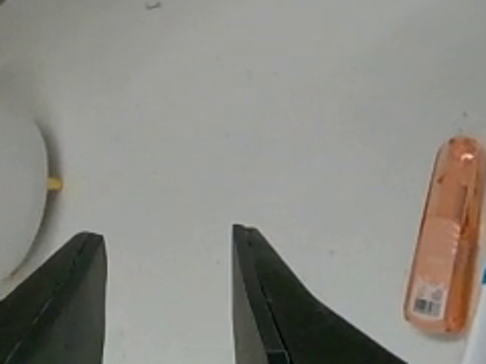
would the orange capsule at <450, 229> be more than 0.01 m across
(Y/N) Y
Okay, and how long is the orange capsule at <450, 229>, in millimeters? At its longest, the orange capsule at <450, 229> measures roughly 86 mm.
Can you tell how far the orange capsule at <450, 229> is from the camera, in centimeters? The camera sees the orange capsule at <450, 229> at a depth of 34.0 cm.
